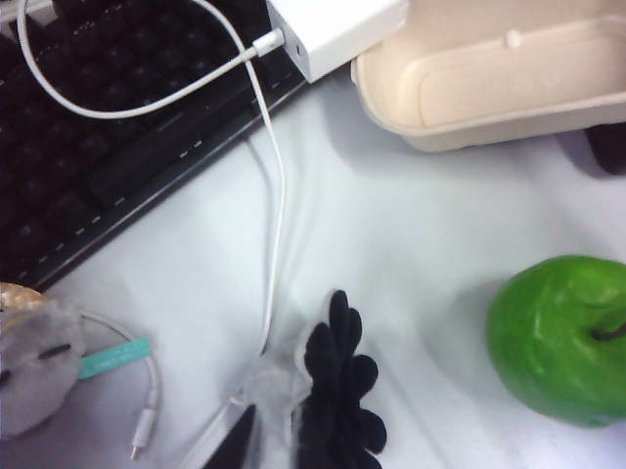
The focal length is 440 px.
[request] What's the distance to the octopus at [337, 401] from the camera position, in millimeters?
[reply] Depth: 194 millimeters.
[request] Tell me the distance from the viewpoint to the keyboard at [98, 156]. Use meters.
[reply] About 0.243 meters.
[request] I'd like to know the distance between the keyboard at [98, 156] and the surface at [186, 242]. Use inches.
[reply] roughly 2.6 inches
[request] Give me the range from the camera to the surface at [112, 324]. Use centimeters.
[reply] It's roughly 24.8 centimeters from the lens.
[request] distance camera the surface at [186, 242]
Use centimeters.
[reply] About 26.7 centimeters from the camera.
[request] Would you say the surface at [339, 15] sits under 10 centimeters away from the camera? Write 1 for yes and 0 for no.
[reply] 0
